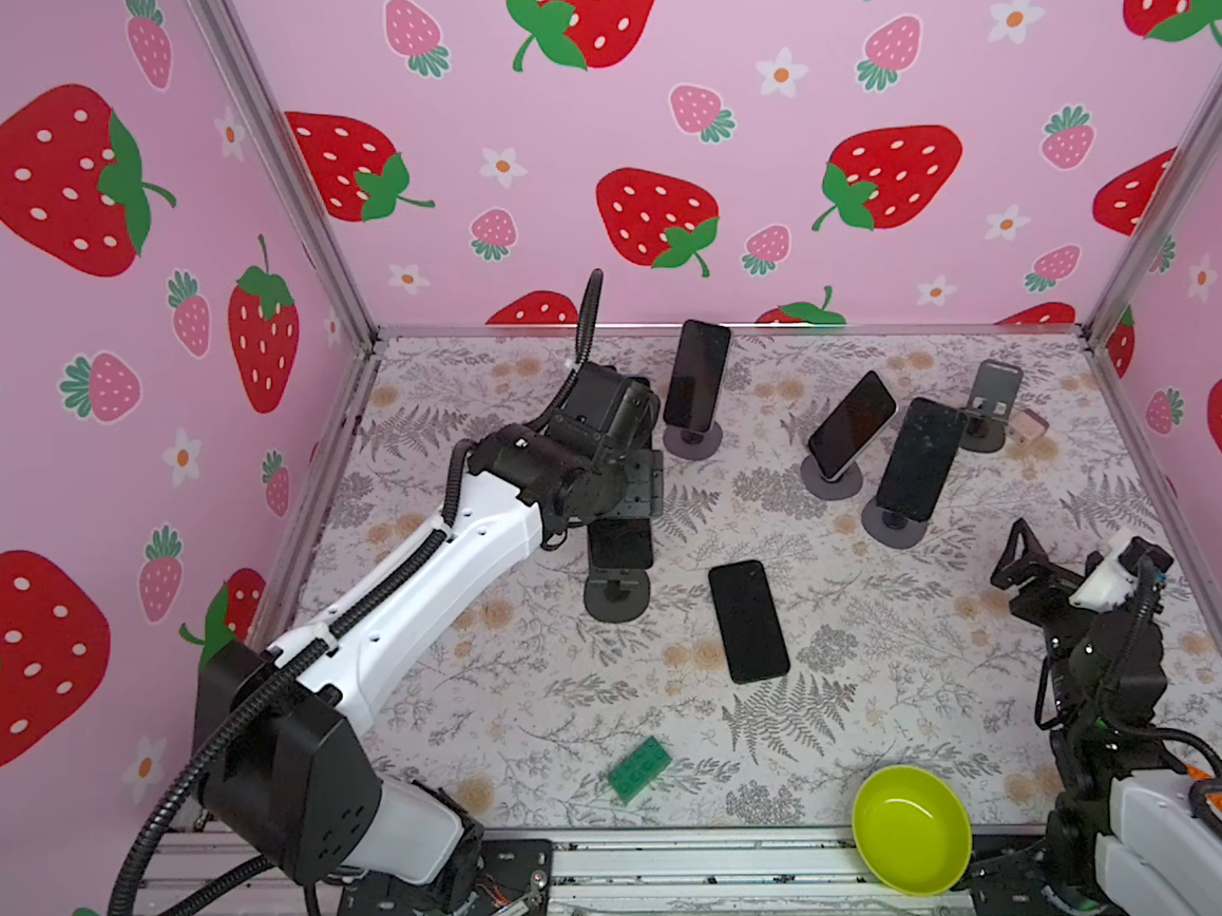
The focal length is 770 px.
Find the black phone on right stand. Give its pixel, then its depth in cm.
(922, 454), 93.8 cm
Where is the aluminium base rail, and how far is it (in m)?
(509, 908), 0.720 m
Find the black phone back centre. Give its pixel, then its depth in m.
(694, 385), 1.133 m
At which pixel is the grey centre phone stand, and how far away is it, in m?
(827, 491), 1.039 m
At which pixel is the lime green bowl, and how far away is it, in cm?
(915, 834), 77.7 cm
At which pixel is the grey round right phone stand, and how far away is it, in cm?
(901, 532), 100.3 cm
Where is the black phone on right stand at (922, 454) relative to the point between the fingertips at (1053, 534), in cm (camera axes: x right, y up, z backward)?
-11.3, 8.1, -10.0
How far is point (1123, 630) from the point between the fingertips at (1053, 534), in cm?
19.3
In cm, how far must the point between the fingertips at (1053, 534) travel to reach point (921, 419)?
19.4
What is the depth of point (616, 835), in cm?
78.9
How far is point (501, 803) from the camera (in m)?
0.805
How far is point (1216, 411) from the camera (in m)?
1.007
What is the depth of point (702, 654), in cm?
90.1
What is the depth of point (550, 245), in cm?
115.5
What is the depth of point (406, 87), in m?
0.950
